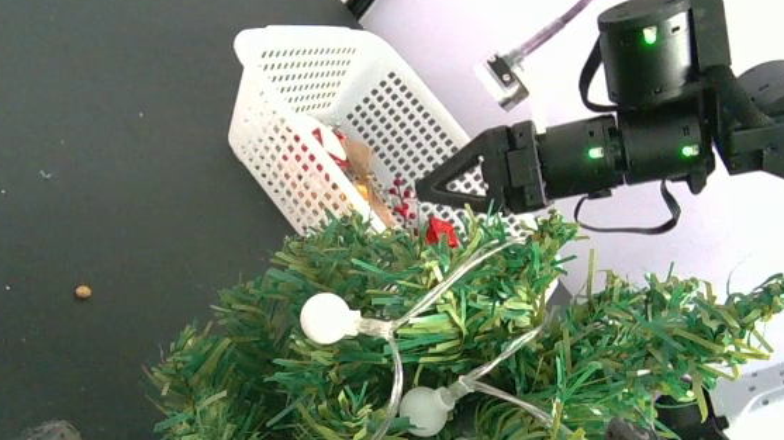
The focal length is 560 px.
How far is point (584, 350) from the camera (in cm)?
17.6
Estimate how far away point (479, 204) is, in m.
0.429
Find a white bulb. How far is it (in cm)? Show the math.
Position in the image: (330, 322)
Edge pixels: (303, 327), (350, 309)
Size in the image = √((350 − 303)² + (327 − 309)²) = 50 px
True size ≈ 1.5 cm
Distance from the camera = focal length × true size ÷ size in the image = 560 × 1.5 ÷ 50 = 16.8 cm
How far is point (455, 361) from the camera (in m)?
0.179
